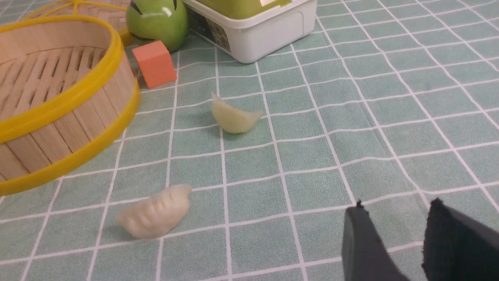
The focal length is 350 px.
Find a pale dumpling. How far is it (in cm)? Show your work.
Pixel: (148, 219)
Opposite edges: (150, 196), (167, 233)
Size in pixels = √((167 - 150)² + (233 - 196)²) = 41 px
Physical size ≈ 2.9 cm
Depth = focal length × physical size / size in pixels = 350 × 2.9 / 41 = 24.8 cm
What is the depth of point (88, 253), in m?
0.26
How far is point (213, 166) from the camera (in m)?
0.31
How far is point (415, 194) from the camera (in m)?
0.26
